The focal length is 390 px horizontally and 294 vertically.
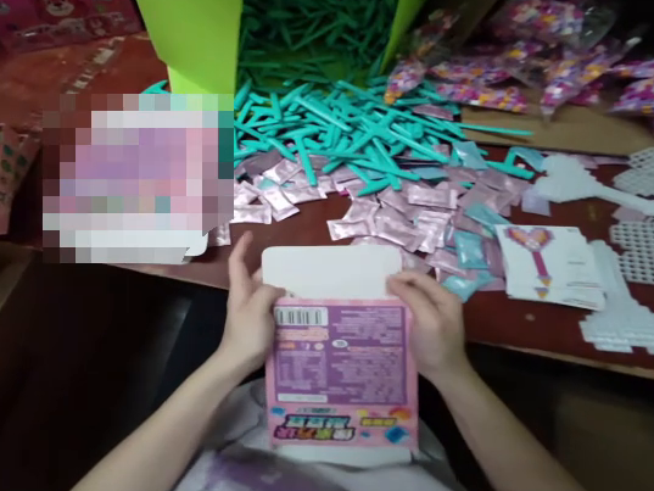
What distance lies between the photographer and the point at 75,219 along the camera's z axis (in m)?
0.57

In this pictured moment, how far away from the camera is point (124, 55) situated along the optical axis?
2.173 ft

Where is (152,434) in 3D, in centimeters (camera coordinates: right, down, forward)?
(-14.0, 19.4, 33.2)

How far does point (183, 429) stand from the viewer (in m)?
0.33

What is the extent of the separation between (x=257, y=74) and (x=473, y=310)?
0.57 meters

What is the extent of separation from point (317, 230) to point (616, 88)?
2.317 ft

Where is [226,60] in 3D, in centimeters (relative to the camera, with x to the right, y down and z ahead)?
(-14.6, -36.0, 50.3)

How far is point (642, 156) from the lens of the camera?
2.339 feet

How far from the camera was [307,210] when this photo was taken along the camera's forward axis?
536mm

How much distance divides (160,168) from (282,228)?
0.948 feet

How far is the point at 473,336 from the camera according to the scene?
521mm

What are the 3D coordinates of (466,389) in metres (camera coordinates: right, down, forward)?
(0.119, 0.166, 0.421)

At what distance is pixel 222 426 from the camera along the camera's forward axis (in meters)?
0.45

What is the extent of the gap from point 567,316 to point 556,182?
271 mm

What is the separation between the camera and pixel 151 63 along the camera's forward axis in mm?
660

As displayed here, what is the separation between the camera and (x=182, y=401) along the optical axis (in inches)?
13.14

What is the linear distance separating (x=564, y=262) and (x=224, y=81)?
57.7 centimetres
